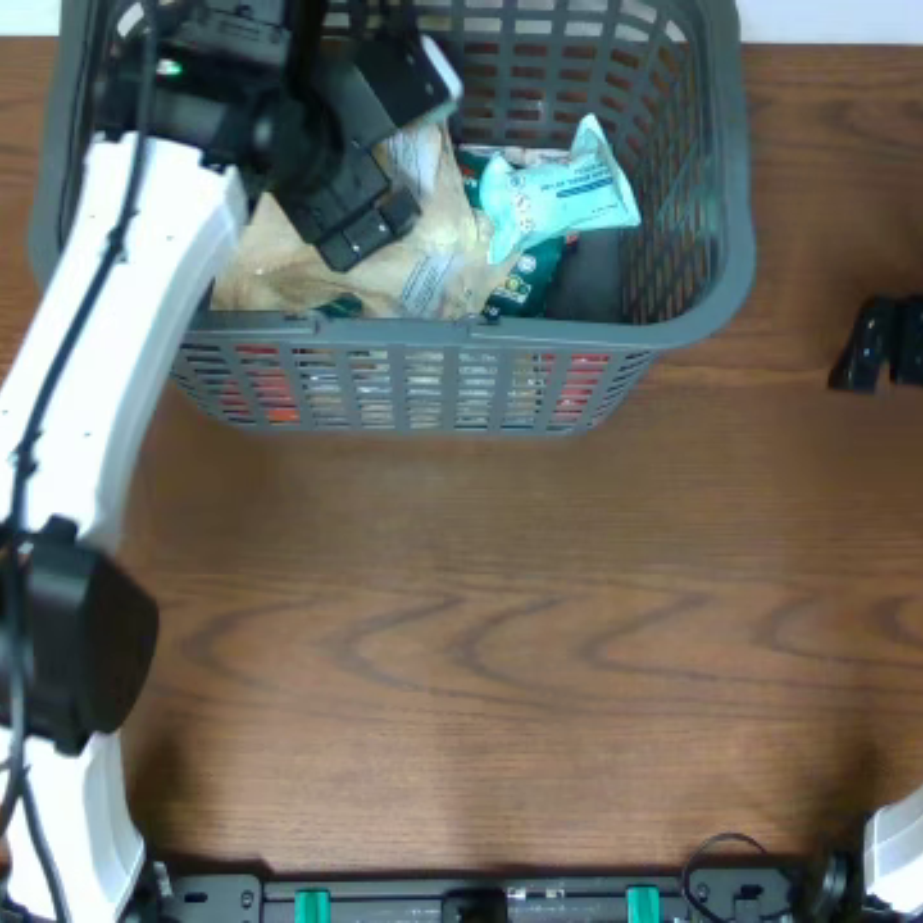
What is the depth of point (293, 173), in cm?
63.7
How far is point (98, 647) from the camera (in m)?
0.474
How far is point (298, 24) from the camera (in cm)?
58.5
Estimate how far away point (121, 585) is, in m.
0.482
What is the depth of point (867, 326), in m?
0.807
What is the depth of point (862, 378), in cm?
80.5
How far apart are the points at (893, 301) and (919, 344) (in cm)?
4.4
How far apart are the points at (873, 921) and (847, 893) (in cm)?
2.7
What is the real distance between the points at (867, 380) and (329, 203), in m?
0.389
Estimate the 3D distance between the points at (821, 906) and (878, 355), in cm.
36.2
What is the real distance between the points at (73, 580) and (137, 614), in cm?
7.5
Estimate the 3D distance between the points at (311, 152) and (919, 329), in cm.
42.6
